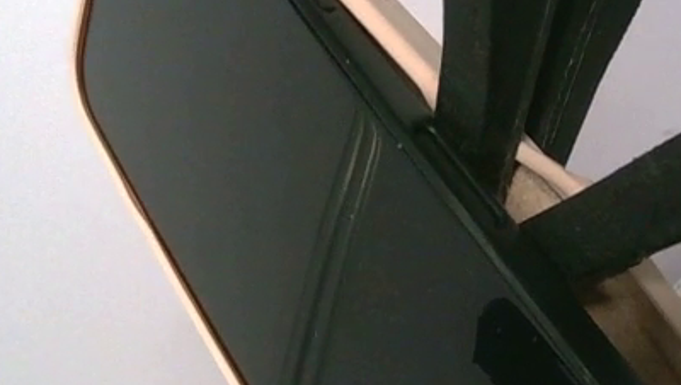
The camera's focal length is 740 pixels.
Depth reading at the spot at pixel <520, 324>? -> 3.4 inches.
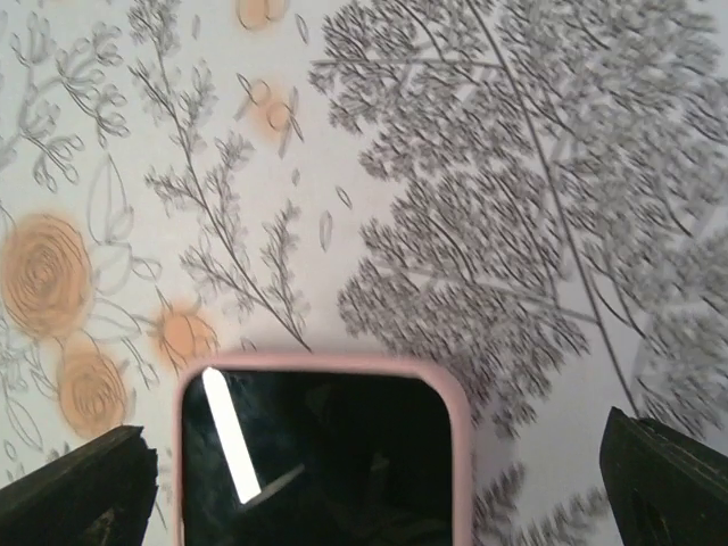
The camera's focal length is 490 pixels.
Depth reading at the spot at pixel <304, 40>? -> 5.0 inches.
